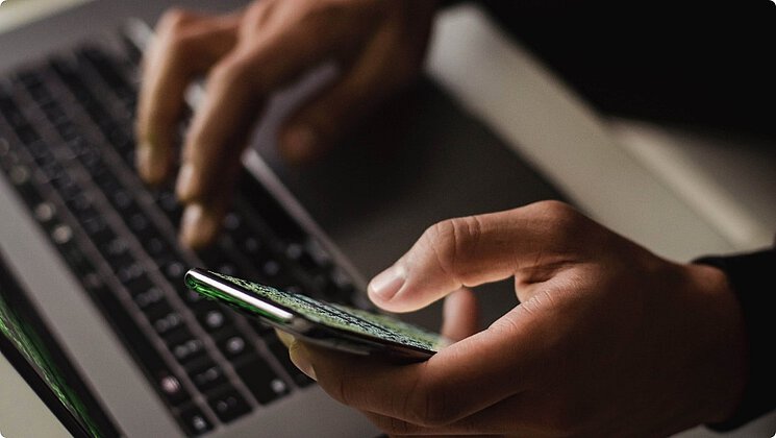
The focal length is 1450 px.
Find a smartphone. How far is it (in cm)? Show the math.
Pixel: (320, 318)
Edges: (184, 278), (434, 351)
Span in pixels = √((434 - 184)² + (351 - 278)²) = 260 px
True span ≈ 7.6 cm
Distance = focal length · true span / span in pixels = 1450 · 7.6 / 260 = 42.4 cm
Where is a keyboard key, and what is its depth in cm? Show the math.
Pixel: (261, 381)
Edges: (242, 364), (280, 396)
Span in pixels = √((280 - 242)² + (396 - 364)²) = 50 px
True span ≈ 2.0 cm
Distance = focal length · true span / span in pixels = 1450 · 2.0 / 50 = 58.0 cm
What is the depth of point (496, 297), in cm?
55.8
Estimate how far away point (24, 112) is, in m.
0.711
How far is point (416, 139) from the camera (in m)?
0.686
